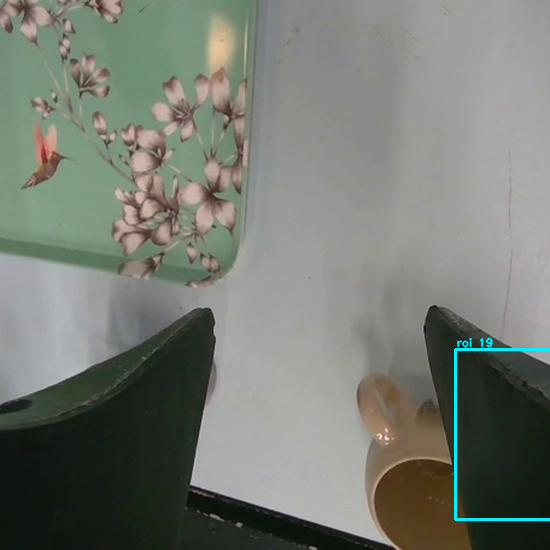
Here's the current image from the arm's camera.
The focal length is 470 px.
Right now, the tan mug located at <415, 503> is 266 millimetres from the gripper tips.
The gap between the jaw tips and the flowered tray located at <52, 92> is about 399 millimetres.
